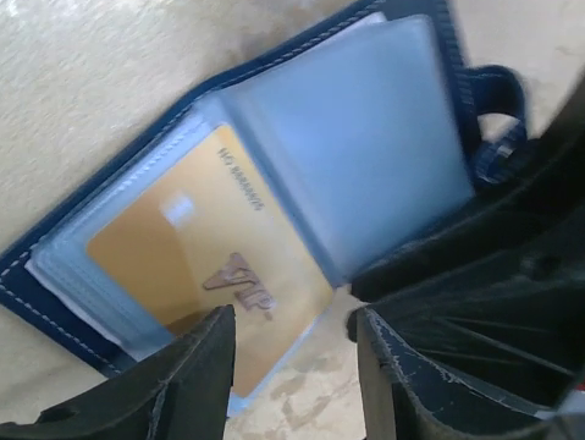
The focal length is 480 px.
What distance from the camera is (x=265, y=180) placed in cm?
16.0

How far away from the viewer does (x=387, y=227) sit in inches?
7.14

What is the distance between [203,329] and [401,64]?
10.7cm

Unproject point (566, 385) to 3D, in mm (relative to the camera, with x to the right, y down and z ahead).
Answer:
(92, 55, 151)

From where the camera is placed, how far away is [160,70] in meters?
0.141

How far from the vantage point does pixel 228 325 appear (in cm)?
13.1

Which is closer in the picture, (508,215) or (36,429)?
(36,429)

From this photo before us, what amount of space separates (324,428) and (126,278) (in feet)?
0.468

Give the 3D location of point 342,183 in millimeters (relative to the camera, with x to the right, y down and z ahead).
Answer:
(18, -13, 169)

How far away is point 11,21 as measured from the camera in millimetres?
117

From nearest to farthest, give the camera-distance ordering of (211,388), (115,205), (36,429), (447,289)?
(36,429) → (211,388) → (115,205) → (447,289)

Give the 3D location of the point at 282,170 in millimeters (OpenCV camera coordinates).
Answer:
(-3, -17, 162)

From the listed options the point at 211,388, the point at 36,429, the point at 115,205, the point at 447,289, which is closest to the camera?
the point at 36,429

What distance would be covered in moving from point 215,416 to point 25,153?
0.268 ft

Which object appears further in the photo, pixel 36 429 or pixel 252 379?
pixel 252 379

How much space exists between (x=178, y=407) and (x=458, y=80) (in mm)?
146

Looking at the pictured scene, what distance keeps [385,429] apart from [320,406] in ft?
0.503

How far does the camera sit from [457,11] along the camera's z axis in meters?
0.213

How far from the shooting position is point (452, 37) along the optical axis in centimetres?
16.9

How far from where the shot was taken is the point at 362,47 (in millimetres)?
157

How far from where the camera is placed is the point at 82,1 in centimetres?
12.5

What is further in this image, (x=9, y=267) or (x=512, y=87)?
(x=512, y=87)

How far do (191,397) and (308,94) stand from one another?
10.5 cm
